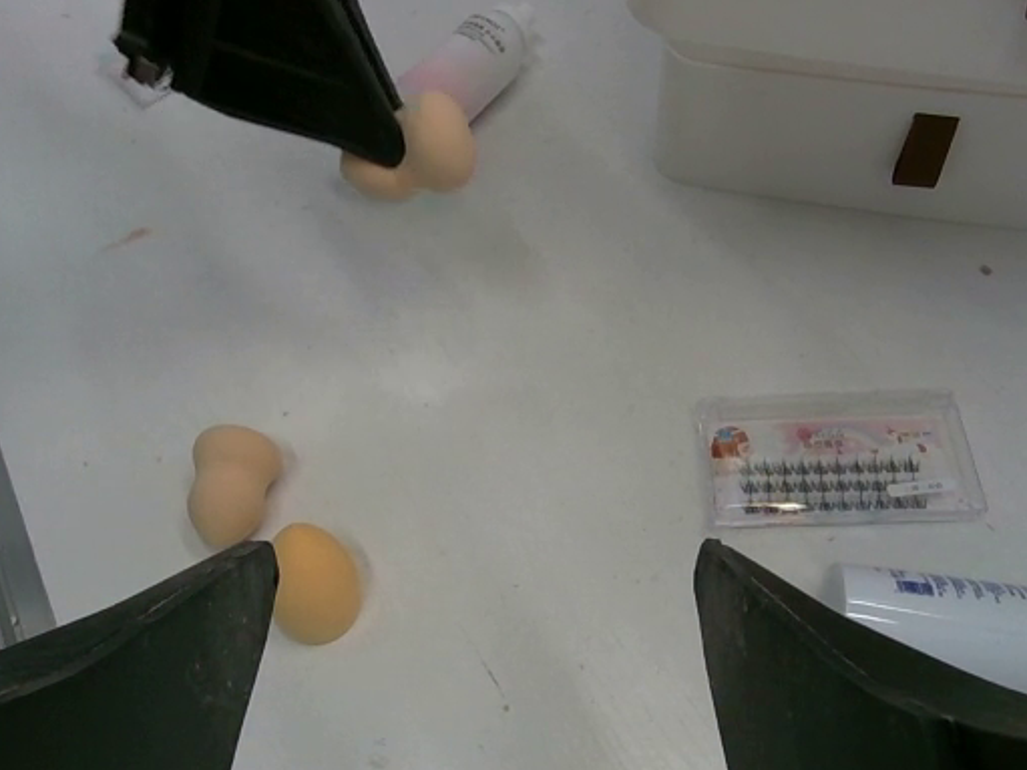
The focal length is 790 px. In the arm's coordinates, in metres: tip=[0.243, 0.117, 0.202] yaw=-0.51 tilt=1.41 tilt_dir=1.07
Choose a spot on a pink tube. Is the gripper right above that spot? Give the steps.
Pink tube: at (471, 57)
Going straight down, the gripper lands at: (526, 755)
Error right in the image ≈ -0.031 m
Error up in the image ≈ 0.379 m
Image right, in the arm's axes = (cos(yaw), sin(yaw)) = (cos(-0.51), sin(-0.51)) = (0.873, -0.488)
Image up, in the arm's axes = (-sin(yaw), cos(yaw)) = (0.488, 0.873)
Move = error right × image right + error up × image up = -0.031 × (0.873, -0.488) + 0.379 × (0.488, 0.873) = (0.158, 0.346) m
Goal = tip + move = (0.243, 0.117) + (0.158, 0.346) = (0.401, 0.463) m
Distance to move = √(0.158² + 0.346²) = 0.380 m
Lined up (within 0.02 m)? 0.380 ≥ 0.02, so no
